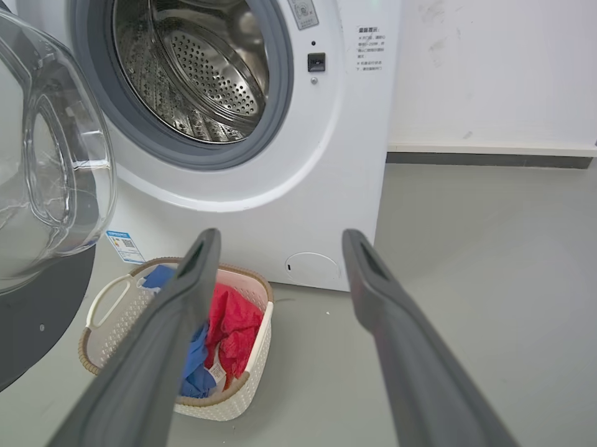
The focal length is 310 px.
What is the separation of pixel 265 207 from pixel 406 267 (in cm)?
39.8

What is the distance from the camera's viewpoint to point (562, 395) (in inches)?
20.62

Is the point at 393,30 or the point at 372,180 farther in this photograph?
the point at 372,180

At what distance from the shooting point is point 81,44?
0.424 metres

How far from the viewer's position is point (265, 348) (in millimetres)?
503

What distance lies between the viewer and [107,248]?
0.849m

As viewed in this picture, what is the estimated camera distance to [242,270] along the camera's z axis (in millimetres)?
563

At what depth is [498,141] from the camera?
3.226ft

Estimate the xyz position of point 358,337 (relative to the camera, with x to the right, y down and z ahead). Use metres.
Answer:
(0.118, 0.226, 0.619)

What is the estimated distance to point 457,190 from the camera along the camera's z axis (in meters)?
0.960

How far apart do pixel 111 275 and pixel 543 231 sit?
3.675 feet

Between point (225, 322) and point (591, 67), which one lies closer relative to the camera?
point (225, 322)

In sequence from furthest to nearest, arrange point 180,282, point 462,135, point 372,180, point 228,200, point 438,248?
point 462,135, point 438,248, point 228,200, point 372,180, point 180,282

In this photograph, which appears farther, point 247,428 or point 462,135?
point 462,135

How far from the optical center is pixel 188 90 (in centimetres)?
81.0

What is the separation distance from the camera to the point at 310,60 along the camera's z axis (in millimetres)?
390

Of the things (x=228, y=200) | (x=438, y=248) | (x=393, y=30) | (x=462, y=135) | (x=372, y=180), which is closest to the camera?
(x=393, y=30)

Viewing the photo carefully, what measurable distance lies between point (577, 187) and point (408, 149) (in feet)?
1.592

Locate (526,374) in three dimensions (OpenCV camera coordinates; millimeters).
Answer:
(398, 264, 554)

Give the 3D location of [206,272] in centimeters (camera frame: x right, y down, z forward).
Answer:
(-2.8, 1.5, 9.0)

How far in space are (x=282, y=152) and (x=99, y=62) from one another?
0.327 meters

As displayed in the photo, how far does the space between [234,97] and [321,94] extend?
1.583ft

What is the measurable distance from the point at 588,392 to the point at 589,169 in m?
0.777
